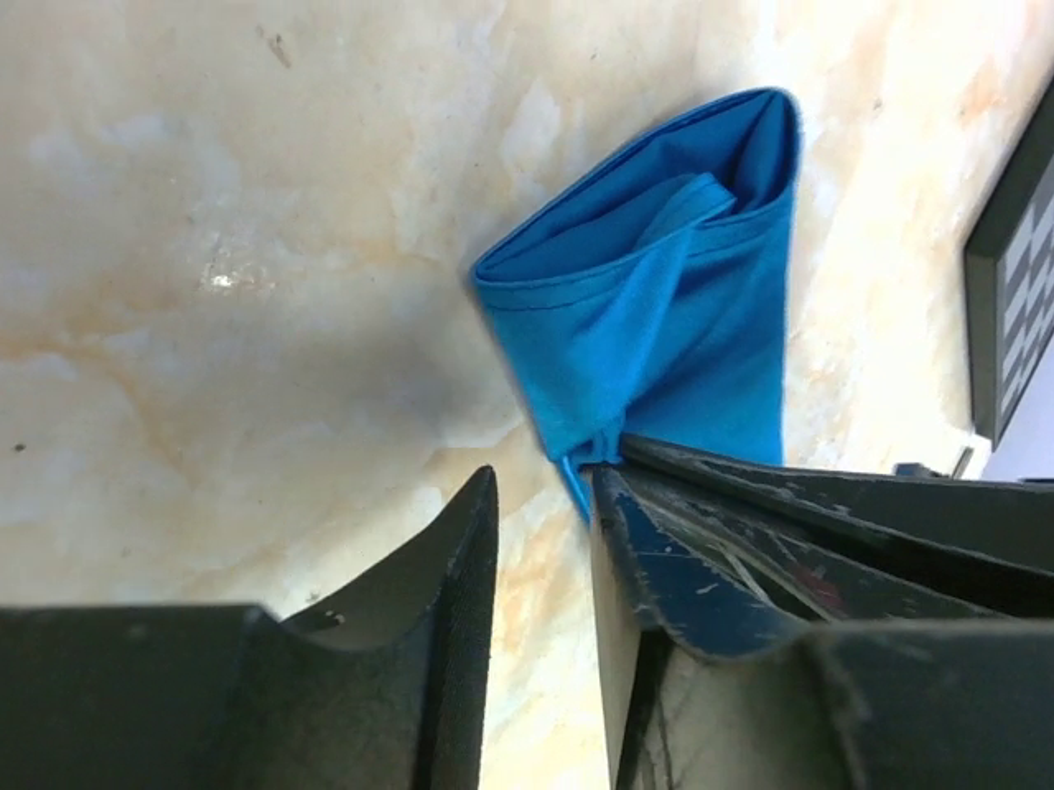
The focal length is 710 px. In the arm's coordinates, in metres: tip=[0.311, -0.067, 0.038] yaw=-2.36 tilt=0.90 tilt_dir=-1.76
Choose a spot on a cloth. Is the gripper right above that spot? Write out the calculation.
Cloth: pixel (633, 283)
Going straight down, the gripper lands at: (477, 453)
Gap right in the image ~ 0.020 m
Gap up in the image ~ 0.040 m
Image right, in the arm's axes = (cos(yaw), sin(yaw)) = (cos(-2.36), sin(-2.36)) = (-0.710, -0.704)
Image up, in the arm's axes = (-sin(yaw), cos(yaw)) = (0.704, -0.710)
Move = gap right * image right + gap up * image up = 0.020 * (-0.710, -0.704) + 0.040 * (0.704, -0.710) = (0.014, -0.042) m
Target = tip + move = (0.311, -0.067) + (0.014, -0.042) = (0.325, -0.109) m
Length of the move = sqrt(0.014**2 + (-0.042)**2) = 0.044 m
Lined up (within 0.02 m)? 0.044 >= 0.02, so no
